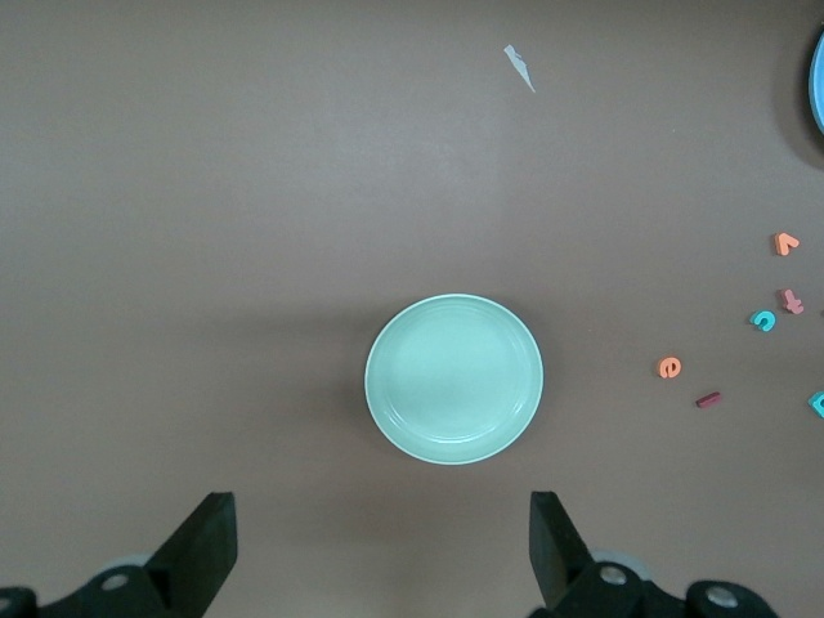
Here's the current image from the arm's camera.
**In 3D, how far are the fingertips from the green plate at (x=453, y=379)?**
16.2 inches

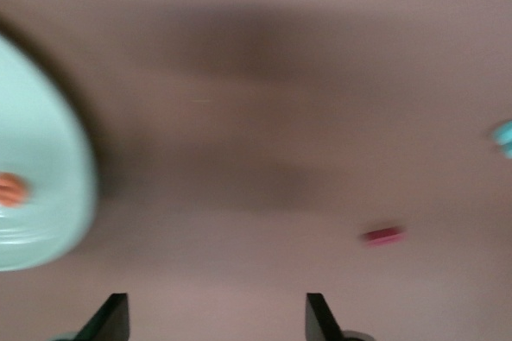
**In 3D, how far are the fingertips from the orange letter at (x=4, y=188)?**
7.0 inches

